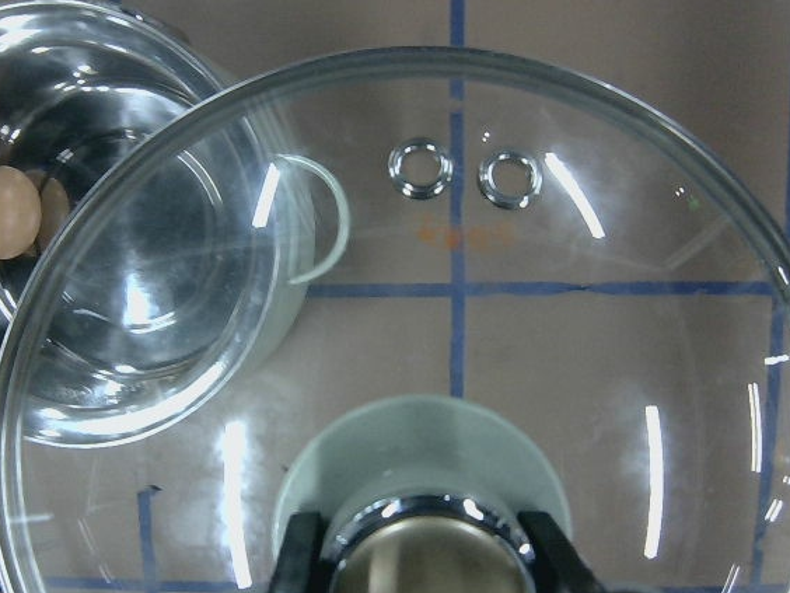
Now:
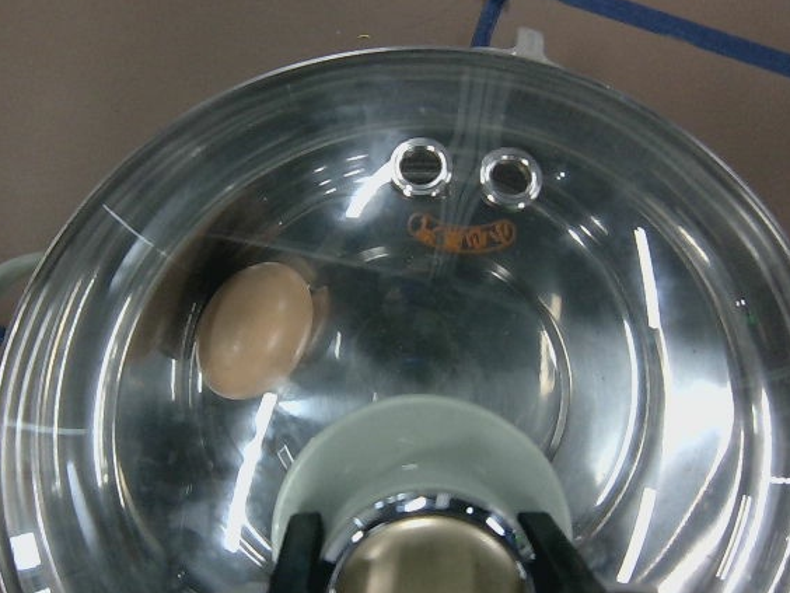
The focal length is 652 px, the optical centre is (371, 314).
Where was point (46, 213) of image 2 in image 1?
out of view
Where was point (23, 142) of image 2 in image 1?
out of view
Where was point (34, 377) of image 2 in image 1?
out of view
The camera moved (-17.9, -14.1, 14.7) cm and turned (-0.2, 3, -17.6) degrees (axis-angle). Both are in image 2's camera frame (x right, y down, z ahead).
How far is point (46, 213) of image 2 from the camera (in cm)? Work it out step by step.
In image 1: out of view, so can't triangulate
Depth ≈ 32.3 cm
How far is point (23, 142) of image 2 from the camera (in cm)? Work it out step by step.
In image 1: out of view, so can't triangulate
Depth ≈ 31.9 cm
